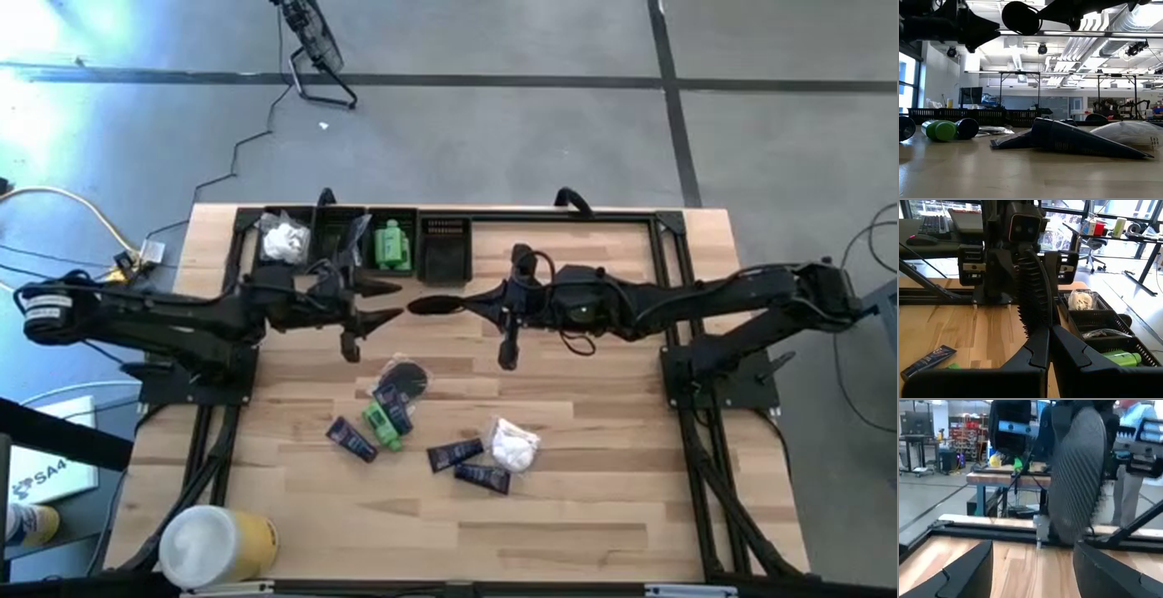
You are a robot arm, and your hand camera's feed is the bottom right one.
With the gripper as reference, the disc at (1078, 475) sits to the right.
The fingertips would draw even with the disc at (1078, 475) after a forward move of 3.1 centimeters.
